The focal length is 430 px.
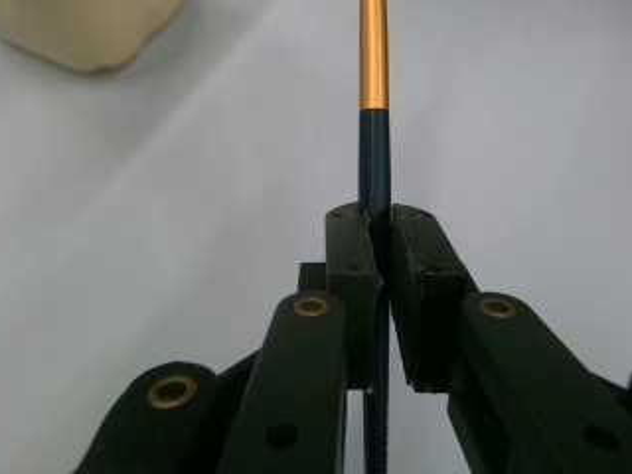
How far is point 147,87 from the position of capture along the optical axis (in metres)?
0.194

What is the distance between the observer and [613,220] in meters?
0.179

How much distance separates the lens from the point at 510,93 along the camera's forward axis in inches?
7.96

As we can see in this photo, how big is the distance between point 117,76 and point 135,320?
0.112 metres

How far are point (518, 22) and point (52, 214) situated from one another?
0.239 meters

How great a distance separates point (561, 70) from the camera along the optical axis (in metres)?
0.209

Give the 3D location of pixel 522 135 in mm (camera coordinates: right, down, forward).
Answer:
(95, -47, 193)

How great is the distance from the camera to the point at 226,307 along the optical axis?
0.159 m

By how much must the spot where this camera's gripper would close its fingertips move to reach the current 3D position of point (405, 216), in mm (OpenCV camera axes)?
(5, -7, -17)

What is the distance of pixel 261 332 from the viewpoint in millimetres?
156

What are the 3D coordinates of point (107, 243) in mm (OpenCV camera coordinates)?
(-79, 3, 166)

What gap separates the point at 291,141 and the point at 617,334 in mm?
153

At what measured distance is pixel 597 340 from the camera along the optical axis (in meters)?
0.160

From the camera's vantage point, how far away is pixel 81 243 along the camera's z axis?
0.543ft

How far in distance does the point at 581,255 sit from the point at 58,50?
0.761 ft

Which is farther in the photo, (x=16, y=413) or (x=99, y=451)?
(x=16, y=413)

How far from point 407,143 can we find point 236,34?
0.099 metres

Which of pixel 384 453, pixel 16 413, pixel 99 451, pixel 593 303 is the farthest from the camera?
pixel 593 303

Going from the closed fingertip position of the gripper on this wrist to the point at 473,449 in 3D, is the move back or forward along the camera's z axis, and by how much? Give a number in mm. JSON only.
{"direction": "back", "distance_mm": 42}

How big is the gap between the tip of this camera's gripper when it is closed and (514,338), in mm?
51

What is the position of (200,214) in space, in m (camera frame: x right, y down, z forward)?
(-0.046, -0.009, 0.172)

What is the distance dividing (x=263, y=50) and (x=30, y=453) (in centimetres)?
18.3

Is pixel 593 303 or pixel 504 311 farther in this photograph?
pixel 593 303

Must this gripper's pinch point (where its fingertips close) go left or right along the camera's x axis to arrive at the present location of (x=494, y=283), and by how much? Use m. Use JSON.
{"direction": "right", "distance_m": 0.056}

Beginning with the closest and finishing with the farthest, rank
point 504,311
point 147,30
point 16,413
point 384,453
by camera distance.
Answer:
point 504,311
point 384,453
point 16,413
point 147,30

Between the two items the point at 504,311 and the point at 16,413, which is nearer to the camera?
the point at 504,311

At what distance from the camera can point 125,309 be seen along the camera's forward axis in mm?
157
